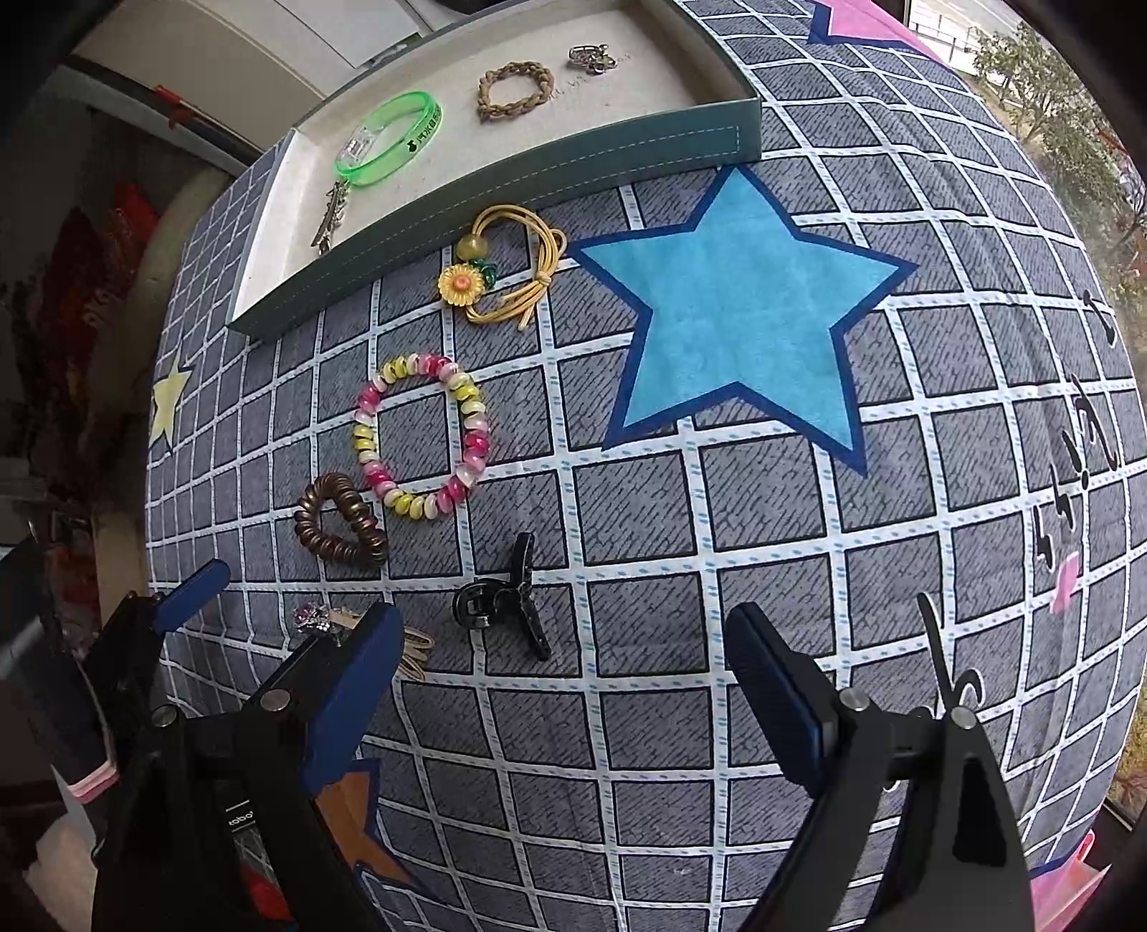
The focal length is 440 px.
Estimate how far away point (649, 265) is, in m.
0.146
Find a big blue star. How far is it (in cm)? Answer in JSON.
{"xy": [746, 305], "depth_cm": 13.3}
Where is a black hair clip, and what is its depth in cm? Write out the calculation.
Position in the image: (484, 603)
Opposite edges: (452, 608), (531, 596)
Apparent span = √((531 − 452)² + (608 − 596)²) = 80 px
True span ≈ 2.7 cm
Depth = focal length × true span ÷ apparent span = 440 × 2.7 ÷ 80 = 14.8 cm
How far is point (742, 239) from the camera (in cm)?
13.4
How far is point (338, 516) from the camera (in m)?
0.187
